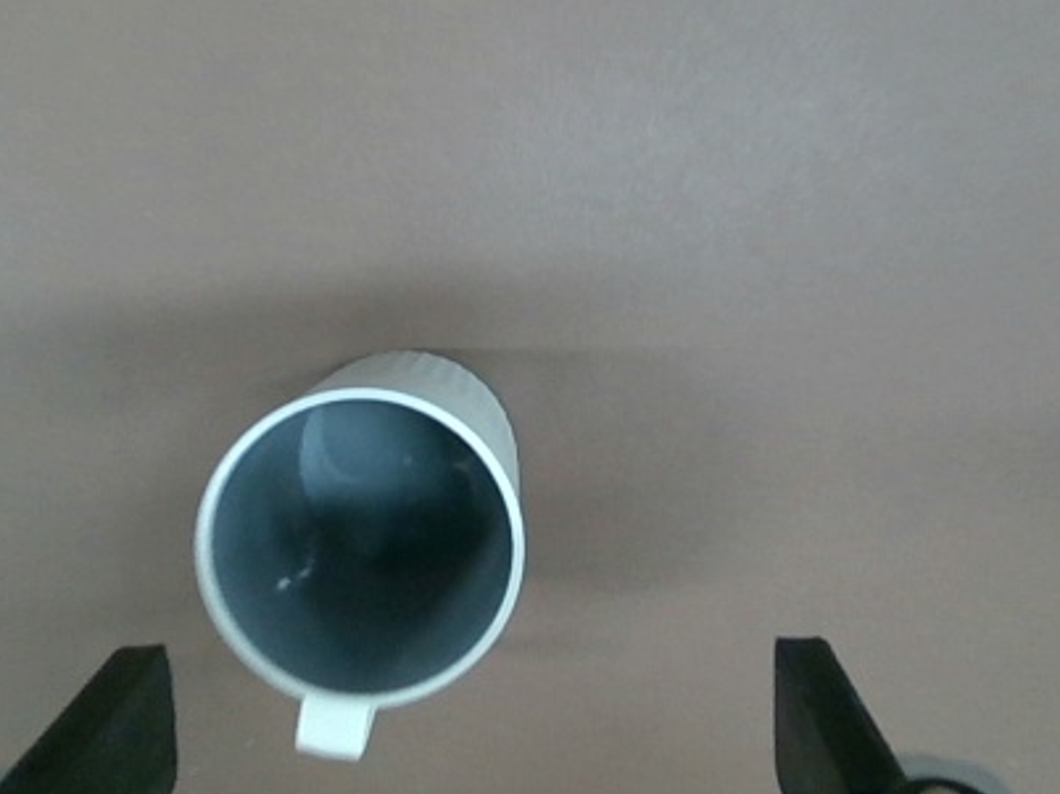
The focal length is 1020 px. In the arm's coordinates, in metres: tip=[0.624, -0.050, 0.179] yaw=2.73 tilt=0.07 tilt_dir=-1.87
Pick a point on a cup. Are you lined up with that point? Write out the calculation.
Cup: pixel (362, 523)
Spot straight below the gripper: (498, 511)
Gap right in the image ≈ -0.049 m
Gap up in the image ≈ -0.026 m
Image right, in the arm's axes = (cos(yaw), sin(yaw)) = (cos(2.73), sin(2.73)) = (-0.916, 0.400)
Image up, in the arm's axes = (-sin(yaw), cos(yaw)) = (-0.400, -0.916)
Move = gap right * image right + gap up * image up = -0.049 * (-0.916, 0.400) + (-0.026) * (-0.400, -0.916) = (0.055, 0.004) m
Target = tip + move = (0.624, -0.050) + (0.055, 0.004) = (0.679, -0.046) m
Length of the move = sqrt(0.055^2 + 0.004^2) = 0.055 m
Lined up (within 0.02 m)? 0.055 >= 0.02, so no
